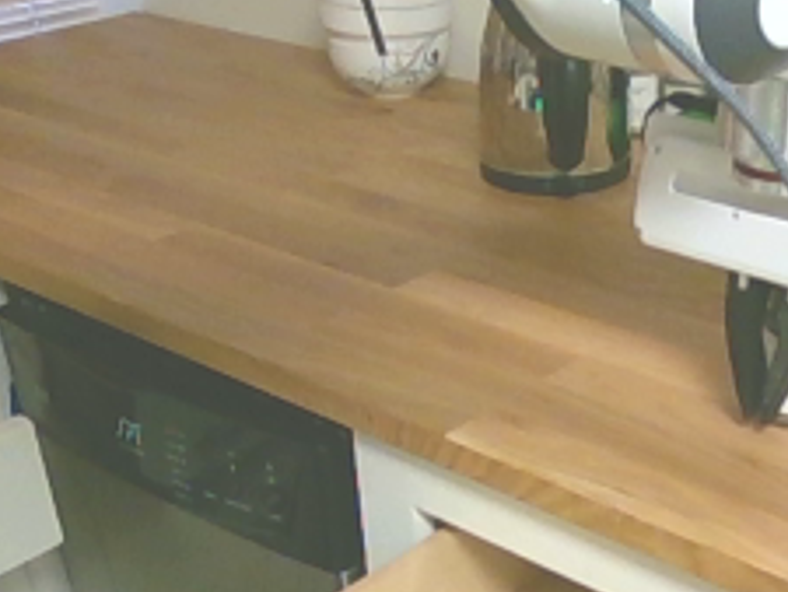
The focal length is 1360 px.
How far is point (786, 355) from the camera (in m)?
0.826
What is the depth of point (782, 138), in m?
0.737
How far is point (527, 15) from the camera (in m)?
0.711
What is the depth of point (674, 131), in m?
0.816
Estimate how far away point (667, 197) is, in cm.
83.4
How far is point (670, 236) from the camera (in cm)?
84.3
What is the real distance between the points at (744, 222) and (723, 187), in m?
0.025
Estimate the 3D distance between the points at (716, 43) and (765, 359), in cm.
25.5
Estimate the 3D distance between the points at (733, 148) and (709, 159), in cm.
4.3
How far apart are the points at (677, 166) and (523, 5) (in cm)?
15.9
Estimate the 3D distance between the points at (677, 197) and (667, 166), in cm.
2.0
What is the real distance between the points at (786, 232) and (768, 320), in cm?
7.3
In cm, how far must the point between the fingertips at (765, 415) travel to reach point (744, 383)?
2.7
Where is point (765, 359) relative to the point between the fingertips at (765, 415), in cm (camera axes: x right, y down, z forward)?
-0.2, -3.5, -1.1
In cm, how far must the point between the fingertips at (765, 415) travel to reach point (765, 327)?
5.8
